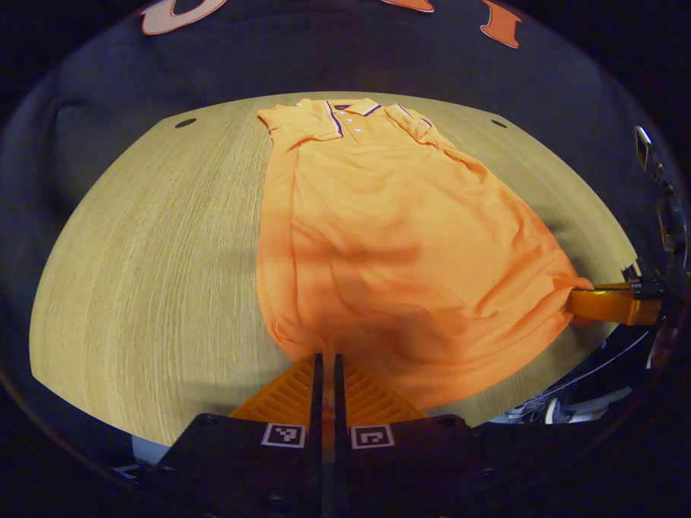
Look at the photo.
What distance is the orange shirt at pixel <389, 239> from the camera at?
Options: 0.398 meters | 0.198 meters
0.198 meters
How much farther from the camera is the surface at <337, 98> than the wooden table at pixel <146, 254>?
Options: 0.652 meters | 0.305 meters
0.305 meters
Could you estimate how far the surface at <192, 382> is from the camera?
Options: 0.013 meters | 0.057 meters | 0.121 meters | 0.027 meters
0.121 meters
I'd like the distance from the camera to the surface at <513, 232>.
Options: 0.212 meters | 0.377 meters | 0.120 meters | 0.669 meters
0.212 meters
What's the camera's distance to the surface at <271, 156>?
Options: 0.268 meters | 0.188 meters
0.268 meters
What depth would a depth sensor at the camera report for the surface at <220, 381>?
Options: 0.126 meters | 0.062 meters
0.126 meters
